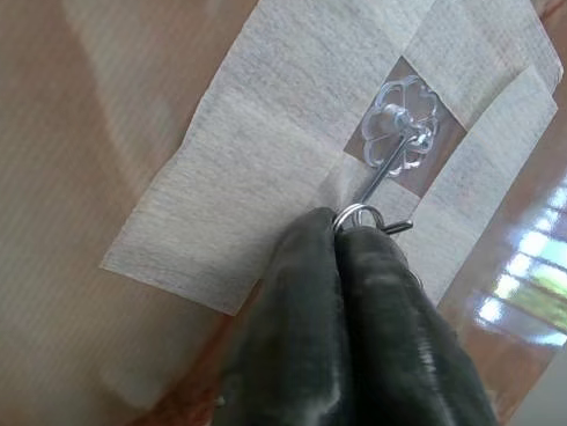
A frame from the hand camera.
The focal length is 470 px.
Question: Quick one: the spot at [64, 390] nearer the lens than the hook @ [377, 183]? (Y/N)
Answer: Y.

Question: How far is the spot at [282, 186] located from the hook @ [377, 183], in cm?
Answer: 2.7

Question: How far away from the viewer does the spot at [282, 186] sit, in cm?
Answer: 9.8

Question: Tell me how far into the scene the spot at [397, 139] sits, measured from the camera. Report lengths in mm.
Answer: 110

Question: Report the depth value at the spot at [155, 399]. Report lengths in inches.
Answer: 4.1

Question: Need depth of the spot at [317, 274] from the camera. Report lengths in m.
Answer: 0.079

